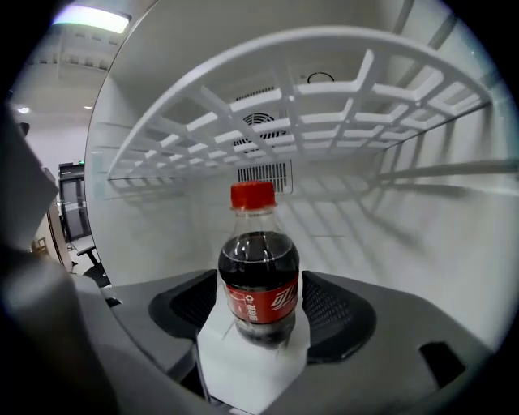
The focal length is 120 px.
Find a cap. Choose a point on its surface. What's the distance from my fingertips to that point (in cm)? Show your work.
Where the fingertips would meet: pixel (252, 266), depth ≈ 10.7 cm
Cap: pixel (247, 194), depth ≈ 7.2 cm
Ahead = object depth - fingertip depth = 7.2 - 10.7 = -3.5 cm
Right of the fingertips ≈ 0.0 cm
Down from the fingertips ≈ -6.1 cm
Straight-line distance = √(ahead² + right² + down²) = √((-3.5)² + 0.0² + (-6.1)²) = 7.0 cm
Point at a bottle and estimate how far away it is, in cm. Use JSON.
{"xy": [258, 263], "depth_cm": 6.4}
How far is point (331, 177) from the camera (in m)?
0.169
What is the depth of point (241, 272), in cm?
6.4
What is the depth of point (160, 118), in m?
0.049
